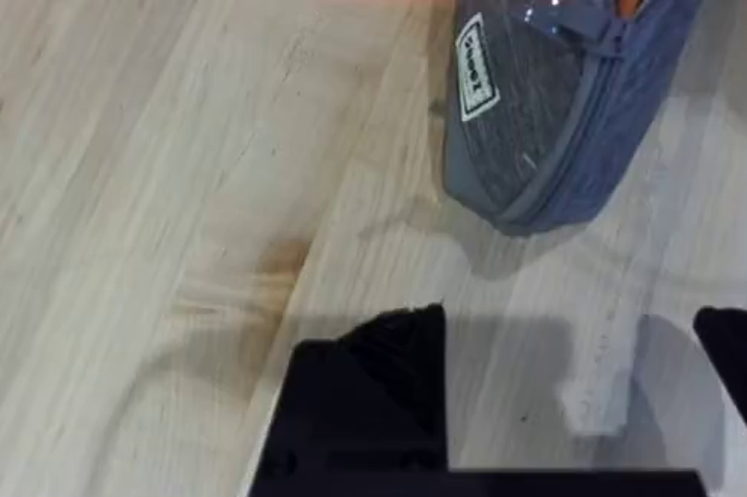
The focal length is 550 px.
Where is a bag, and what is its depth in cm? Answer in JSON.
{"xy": [564, 67], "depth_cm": 18.4}
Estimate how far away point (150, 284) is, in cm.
23.3
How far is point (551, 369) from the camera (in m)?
0.25
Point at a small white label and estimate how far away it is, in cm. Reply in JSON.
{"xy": [477, 85], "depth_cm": 21.9}
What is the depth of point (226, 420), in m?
0.23
